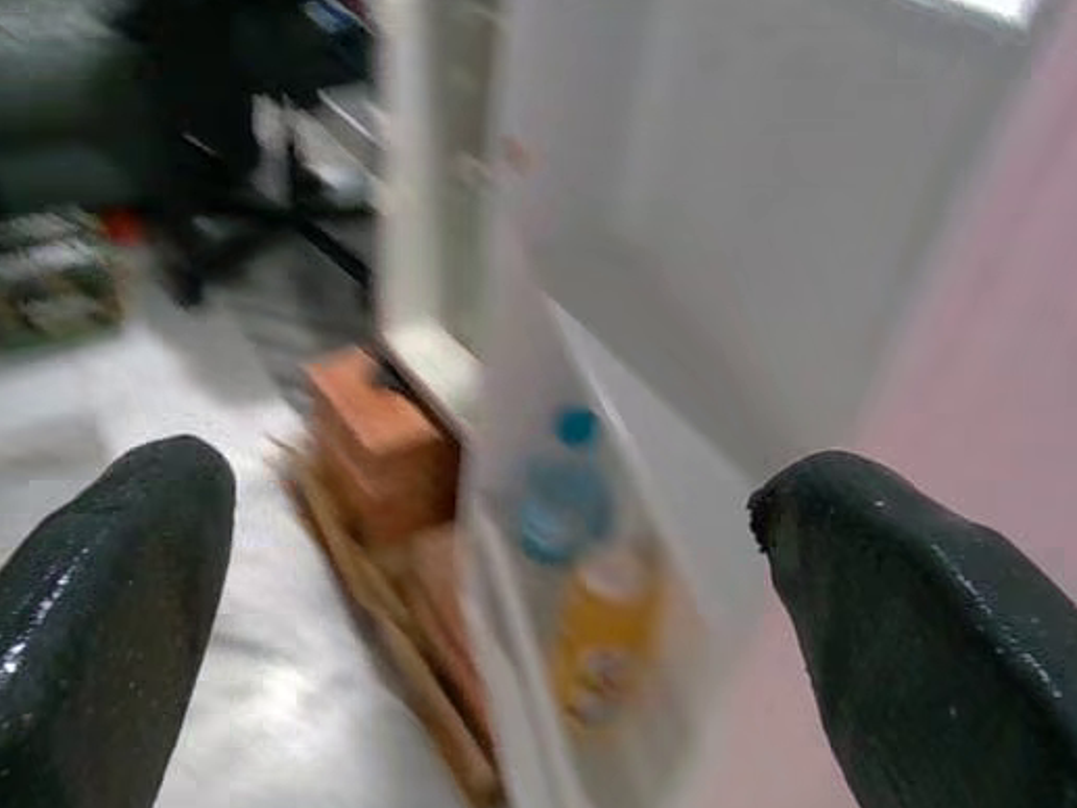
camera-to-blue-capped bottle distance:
561 mm
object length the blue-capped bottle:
106 mm
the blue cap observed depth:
539 mm
